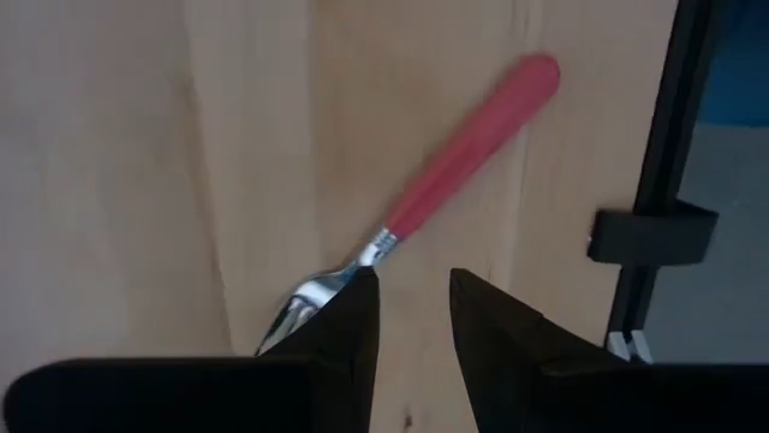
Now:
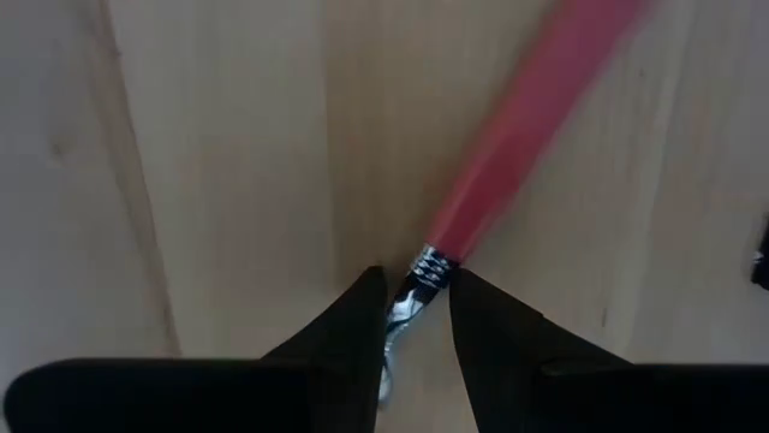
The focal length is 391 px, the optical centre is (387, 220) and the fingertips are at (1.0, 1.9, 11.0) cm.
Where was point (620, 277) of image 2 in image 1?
[500, 252]
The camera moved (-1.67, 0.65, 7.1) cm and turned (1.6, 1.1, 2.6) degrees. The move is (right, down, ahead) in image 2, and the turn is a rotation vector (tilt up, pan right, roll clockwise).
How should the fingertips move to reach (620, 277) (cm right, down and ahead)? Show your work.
Match in image 1: (500, 252)
Lens distortion: small
Corrected for the turn = (500, 252) rotated by (-1.6, -1.1, -2.6) degrees = (494, 258)
Parallax in x = 494 - 620 = -126 px
Pixels from centre = 494 - 387 = 107 px
Depth = (focal length * move right - pixels from centre * move ahead) / parallax = (391 * (-1.67) - 107 * 7.1) / (-126) = (-652.97 - 759.7) / (-126) = -1412.67 / (-126) = 11.2 cm
Right of the camera = (x - centre x) * depth / focal length = (620 - 387) * 11.2 / 391 = 6.7 cm
Down from the camera = (y - centre y) * depth / focal length = (277 - 220) * 11.2 / 391 = 1.6 cm
From the fingertips = (right, down, depth) - fingertips = (6.7, 1.6, 11.2) - (1.0, 1.9, 11.0) = (5.7, -0.3, 0.2) cm
Between the fingers? no
